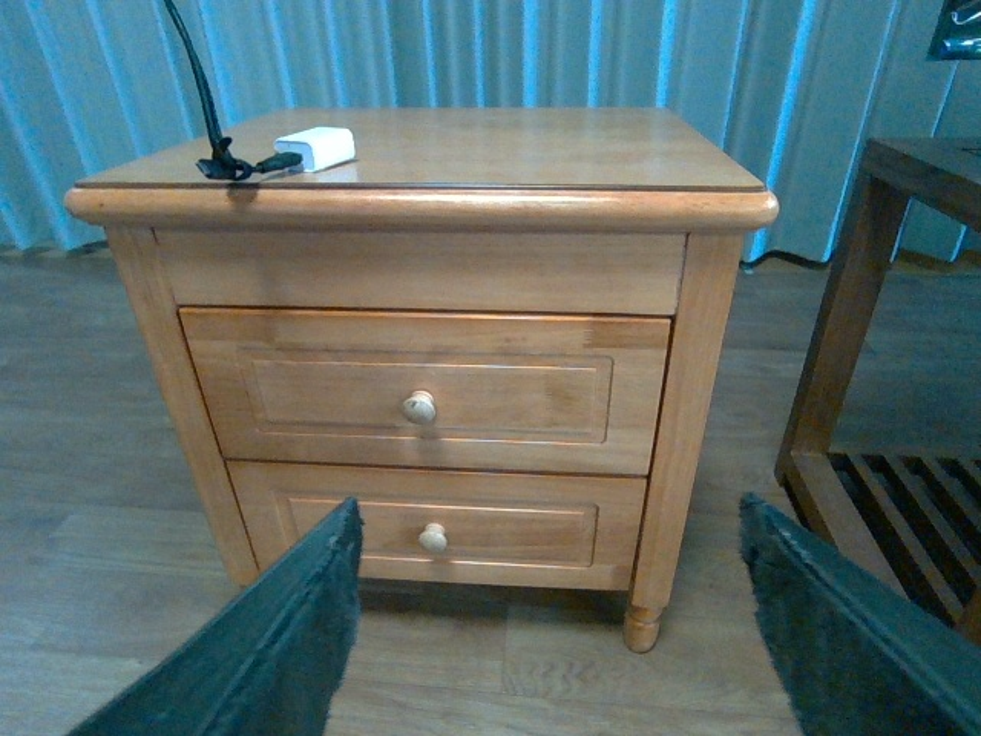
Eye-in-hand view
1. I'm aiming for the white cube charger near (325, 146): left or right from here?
left
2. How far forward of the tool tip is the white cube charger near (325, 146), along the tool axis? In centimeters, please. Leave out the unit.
38.9
